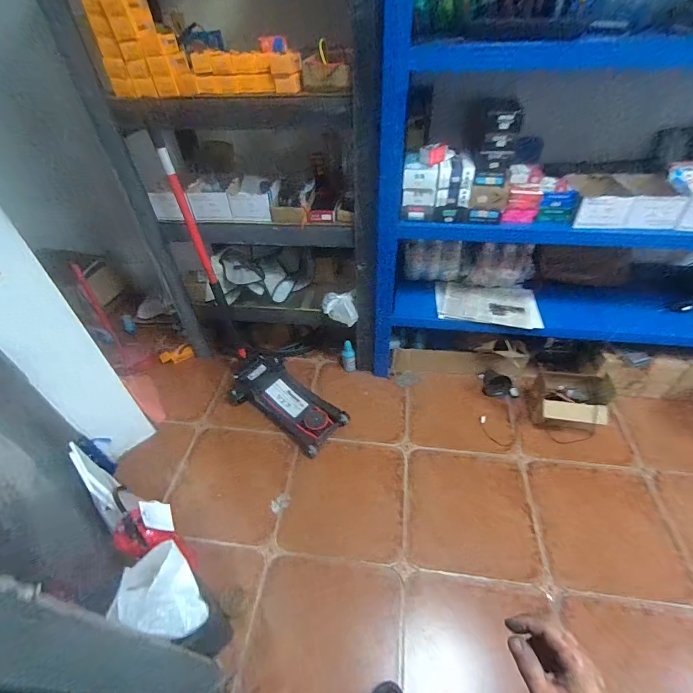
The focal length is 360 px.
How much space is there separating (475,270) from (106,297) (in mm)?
2089

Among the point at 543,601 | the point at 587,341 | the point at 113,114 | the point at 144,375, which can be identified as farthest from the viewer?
the point at 144,375

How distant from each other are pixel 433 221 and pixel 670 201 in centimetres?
72.7

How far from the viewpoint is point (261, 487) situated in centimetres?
150.6

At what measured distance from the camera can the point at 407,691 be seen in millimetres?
1076

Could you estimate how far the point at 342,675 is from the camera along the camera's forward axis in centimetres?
112.7

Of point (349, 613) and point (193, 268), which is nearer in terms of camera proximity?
point (349, 613)

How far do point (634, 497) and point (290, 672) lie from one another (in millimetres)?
1380

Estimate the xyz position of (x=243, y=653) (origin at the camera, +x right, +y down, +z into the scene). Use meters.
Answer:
(-0.320, 0.950, 1.127)

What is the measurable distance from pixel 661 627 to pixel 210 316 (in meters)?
2.105

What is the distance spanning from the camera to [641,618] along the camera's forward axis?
112.2 centimetres

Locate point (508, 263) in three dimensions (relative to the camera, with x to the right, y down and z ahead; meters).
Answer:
(0.686, -0.351, 1.540)

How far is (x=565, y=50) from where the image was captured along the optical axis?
1.161 m

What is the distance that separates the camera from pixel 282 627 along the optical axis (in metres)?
1.186

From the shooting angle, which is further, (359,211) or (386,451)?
(386,451)

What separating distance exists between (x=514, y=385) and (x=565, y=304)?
0.447m

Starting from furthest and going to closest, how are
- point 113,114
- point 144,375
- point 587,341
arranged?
point 144,375
point 587,341
point 113,114

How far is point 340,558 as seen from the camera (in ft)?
4.291

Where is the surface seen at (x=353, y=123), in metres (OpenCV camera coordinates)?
(0.022, -0.728, 1.184)

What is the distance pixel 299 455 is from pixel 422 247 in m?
1.052

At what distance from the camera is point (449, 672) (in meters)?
1.104

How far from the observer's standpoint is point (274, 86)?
1.151m

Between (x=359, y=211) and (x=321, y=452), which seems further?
(x=321, y=452)
